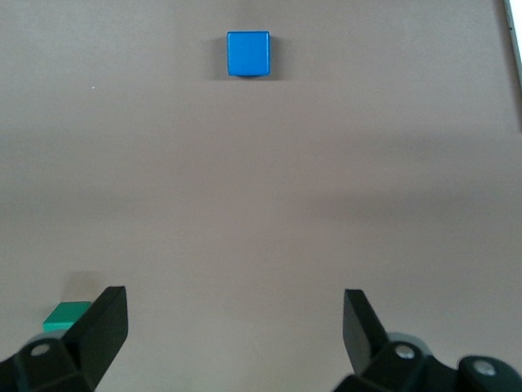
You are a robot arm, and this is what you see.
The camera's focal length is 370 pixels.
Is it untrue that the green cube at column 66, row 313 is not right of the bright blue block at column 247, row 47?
No.

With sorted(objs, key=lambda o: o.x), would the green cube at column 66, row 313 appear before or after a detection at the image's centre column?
Before.

